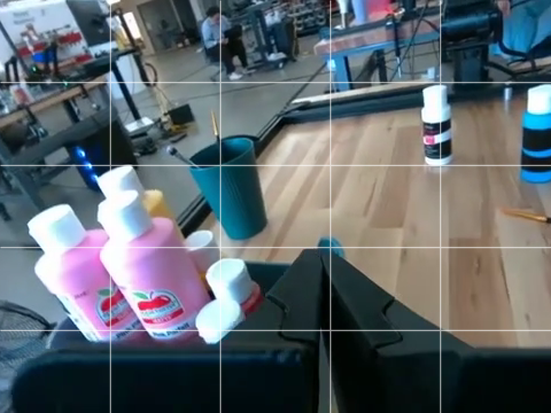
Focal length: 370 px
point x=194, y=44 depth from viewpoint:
5.72 m.
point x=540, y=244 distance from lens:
0.32 m.
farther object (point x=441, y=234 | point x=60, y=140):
Point x=60, y=140.
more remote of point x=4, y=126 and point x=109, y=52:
Point x=109, y=52.
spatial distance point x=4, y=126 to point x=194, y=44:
3.44 m.
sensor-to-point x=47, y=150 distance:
3.16 m.
